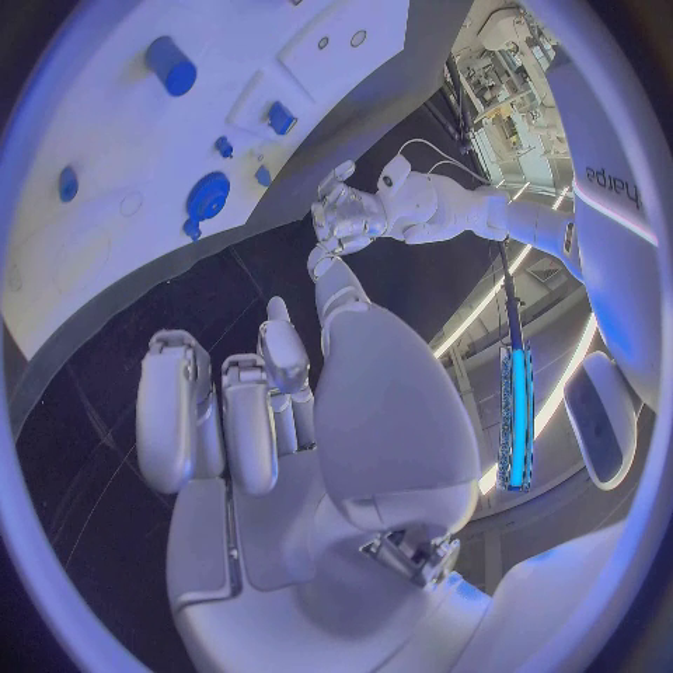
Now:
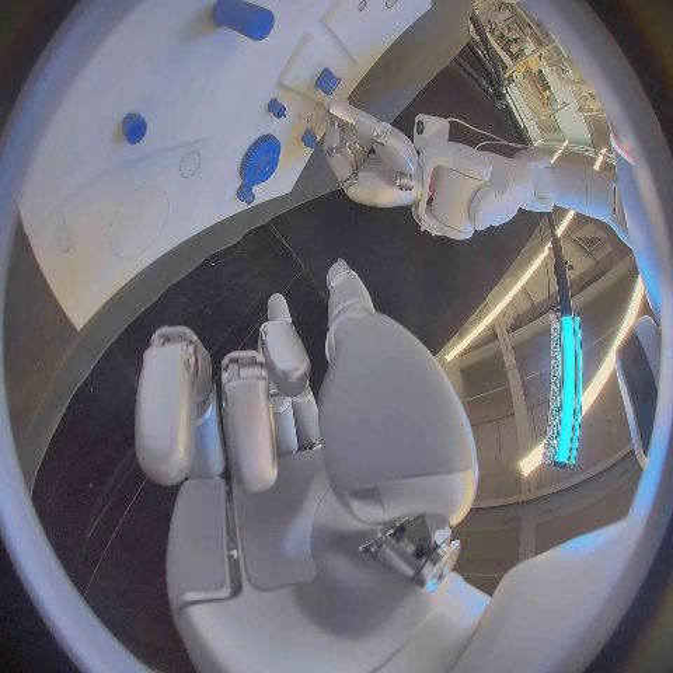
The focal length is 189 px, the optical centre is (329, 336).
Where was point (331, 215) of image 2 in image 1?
[290, 243]
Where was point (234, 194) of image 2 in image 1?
[180, 228]
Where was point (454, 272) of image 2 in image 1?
[410, 305]
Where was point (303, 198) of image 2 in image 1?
[257, 230]
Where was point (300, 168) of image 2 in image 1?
[254, 202]
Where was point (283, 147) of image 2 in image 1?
[233, 185]
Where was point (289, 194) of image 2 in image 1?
[241, 226]
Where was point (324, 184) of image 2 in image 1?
[279, 218]
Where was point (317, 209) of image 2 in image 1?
[277, 237]
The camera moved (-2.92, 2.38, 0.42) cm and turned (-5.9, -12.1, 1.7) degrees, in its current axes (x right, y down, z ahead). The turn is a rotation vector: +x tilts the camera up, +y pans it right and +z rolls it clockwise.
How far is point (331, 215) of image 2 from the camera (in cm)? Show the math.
In image 1: (290, 243)
Lens distortion: too large to triangulate
Estimated depth ~ 90.2 cm
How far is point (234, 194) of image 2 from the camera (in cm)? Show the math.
In image 1: (180, 228)
Lens distortion: too large to triangulate
Estimated depth ~ 20.7 cm
